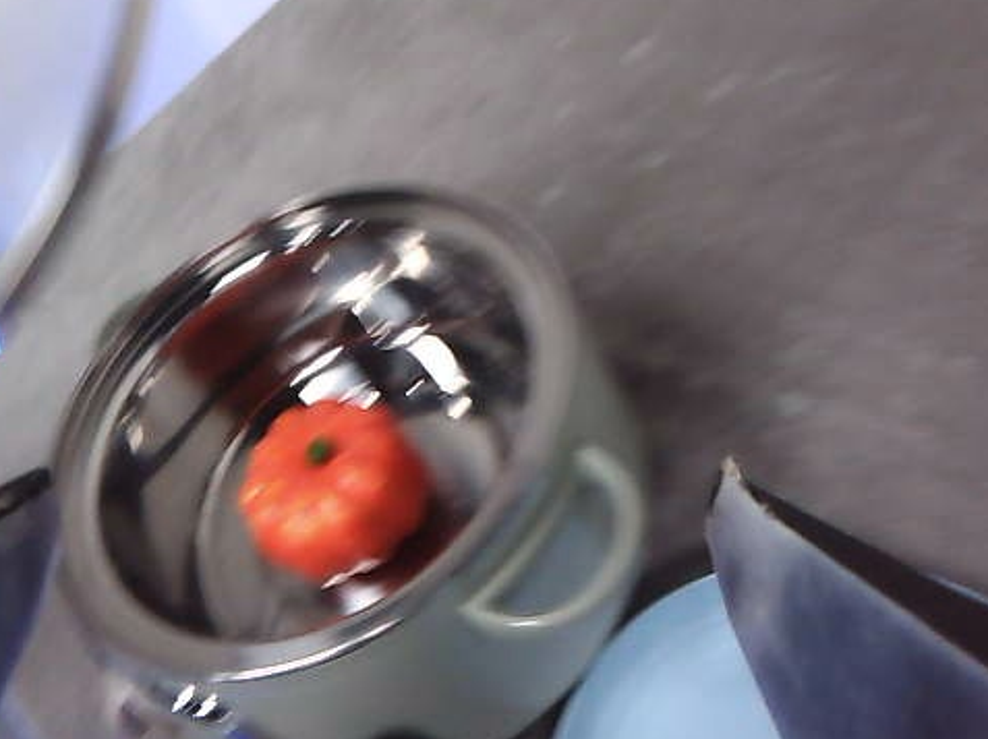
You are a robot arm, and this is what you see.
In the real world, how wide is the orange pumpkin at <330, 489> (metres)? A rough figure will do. It's about 0.08 m across.
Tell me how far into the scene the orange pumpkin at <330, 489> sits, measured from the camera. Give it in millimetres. Around 382 mm.
